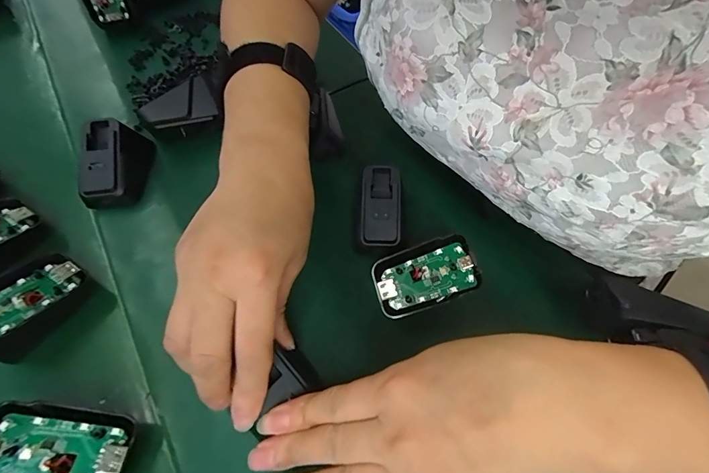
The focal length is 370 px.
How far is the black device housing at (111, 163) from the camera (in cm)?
29.9
